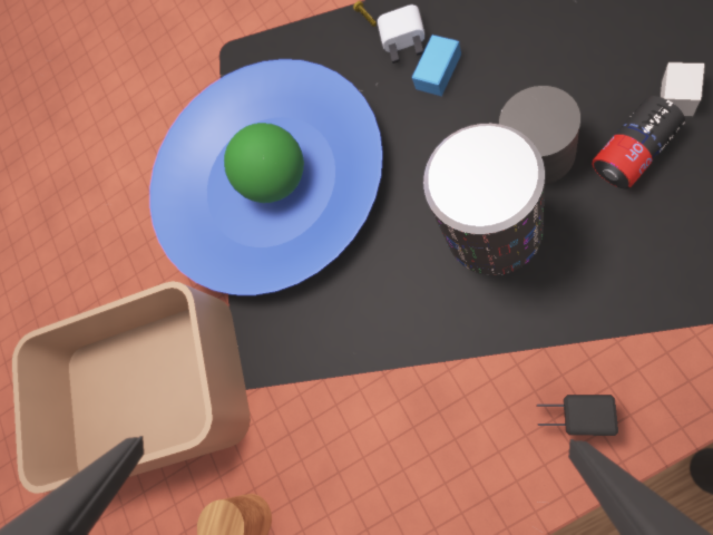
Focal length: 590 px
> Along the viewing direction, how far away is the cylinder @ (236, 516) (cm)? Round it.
Maybe 42 centimeters.
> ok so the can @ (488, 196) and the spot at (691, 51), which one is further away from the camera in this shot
I think the spot at (691, 51).
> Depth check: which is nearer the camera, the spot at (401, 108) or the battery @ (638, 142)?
Should be the battery @ (638, 142).
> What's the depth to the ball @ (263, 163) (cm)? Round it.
The camera is 47 centimeters from the ball @ (263, 163).
